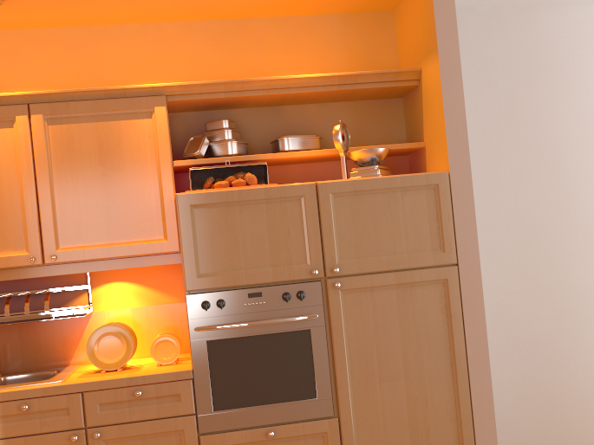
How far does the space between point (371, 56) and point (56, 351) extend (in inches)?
84.8

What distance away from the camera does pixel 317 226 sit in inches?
130

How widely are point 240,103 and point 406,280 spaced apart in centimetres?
119

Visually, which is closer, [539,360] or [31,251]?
[31,251]

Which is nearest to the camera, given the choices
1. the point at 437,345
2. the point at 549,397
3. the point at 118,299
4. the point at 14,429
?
the point at 14,429

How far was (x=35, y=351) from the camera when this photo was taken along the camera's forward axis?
12.1ft

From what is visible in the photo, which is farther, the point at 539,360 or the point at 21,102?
the point at 539,360

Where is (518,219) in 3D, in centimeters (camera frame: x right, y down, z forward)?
(118, -2, 406)

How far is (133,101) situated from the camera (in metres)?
3.49

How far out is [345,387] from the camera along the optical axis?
3.28 meters

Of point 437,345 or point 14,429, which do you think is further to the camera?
point 437,345

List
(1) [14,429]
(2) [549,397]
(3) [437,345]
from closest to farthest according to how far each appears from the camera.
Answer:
(1) [14,429]
(3) [437,345]
(2) [549,397]

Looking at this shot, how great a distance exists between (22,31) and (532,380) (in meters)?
3.13

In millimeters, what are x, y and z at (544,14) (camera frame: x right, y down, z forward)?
(1323, -1115, 4137)

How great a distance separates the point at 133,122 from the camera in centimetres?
349

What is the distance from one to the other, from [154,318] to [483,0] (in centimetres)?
232

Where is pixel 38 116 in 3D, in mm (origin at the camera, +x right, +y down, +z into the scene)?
(-1138, -467, 3423)

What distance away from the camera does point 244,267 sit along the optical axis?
10.7 feet

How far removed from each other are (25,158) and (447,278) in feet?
6.32

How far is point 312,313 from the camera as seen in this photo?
3.28 meters

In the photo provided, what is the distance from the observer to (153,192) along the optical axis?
11.4ft

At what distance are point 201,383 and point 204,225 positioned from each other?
2.17 ft

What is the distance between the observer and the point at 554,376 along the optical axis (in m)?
4.05
